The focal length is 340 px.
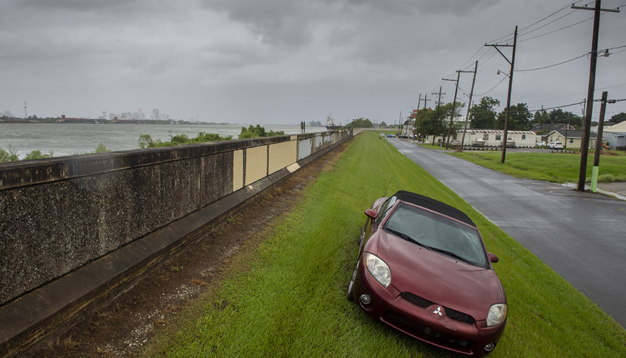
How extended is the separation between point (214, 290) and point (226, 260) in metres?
0.81

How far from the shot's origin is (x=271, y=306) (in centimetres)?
374

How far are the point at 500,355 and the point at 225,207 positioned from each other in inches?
177

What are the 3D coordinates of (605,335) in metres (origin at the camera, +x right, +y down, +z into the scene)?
(4.21, 2.24, 4.92)

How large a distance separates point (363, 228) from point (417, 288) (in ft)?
8.59

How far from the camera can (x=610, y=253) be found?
28.6ft

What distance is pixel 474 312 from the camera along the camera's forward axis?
3459 millimetres

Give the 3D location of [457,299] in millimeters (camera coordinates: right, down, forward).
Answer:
(1497, 1244, 3537)

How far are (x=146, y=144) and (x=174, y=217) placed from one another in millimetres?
12830

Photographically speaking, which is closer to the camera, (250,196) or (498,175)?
(250,196)

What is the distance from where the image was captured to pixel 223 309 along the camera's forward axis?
11.6ft

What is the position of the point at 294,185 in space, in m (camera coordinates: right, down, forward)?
(-0.56, 0.19, 10.27)

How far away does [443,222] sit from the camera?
16.8 ft

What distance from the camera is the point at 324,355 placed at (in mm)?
3201

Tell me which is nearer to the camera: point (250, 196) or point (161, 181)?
point (161, 181)

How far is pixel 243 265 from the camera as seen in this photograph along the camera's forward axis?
457 cm

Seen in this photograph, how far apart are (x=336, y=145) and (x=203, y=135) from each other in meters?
11.1

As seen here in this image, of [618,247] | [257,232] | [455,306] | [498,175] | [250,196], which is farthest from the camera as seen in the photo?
[498,175]

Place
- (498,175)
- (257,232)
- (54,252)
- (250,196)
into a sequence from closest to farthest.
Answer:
(54,252) → (257,232) → (250,196) → (498,175)

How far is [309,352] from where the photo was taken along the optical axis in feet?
10.4

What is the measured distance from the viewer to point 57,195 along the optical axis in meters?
2.90

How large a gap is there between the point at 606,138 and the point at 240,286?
10221 cm

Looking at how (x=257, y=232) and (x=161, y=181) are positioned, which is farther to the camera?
(x=257, y=232)
